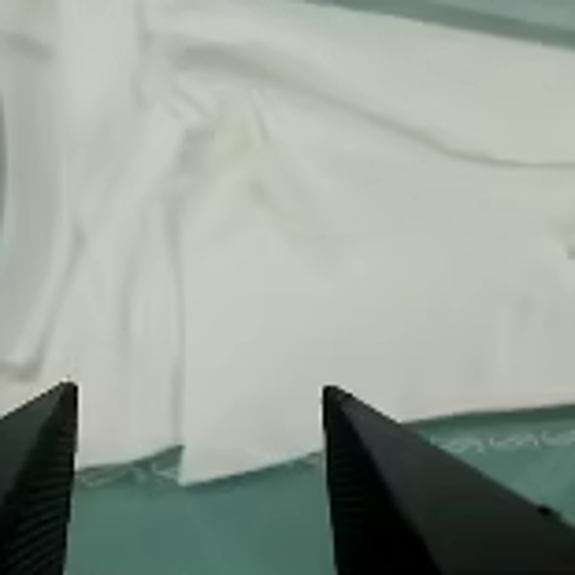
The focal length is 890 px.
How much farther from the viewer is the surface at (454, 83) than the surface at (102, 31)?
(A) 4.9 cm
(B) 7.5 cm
B
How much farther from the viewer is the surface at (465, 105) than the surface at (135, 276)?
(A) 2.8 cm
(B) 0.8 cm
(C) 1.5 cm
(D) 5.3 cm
D
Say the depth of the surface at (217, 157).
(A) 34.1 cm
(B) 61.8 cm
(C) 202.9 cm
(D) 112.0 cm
A
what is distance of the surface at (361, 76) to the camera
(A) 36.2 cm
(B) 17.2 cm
A
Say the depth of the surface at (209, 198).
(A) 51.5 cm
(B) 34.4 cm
B
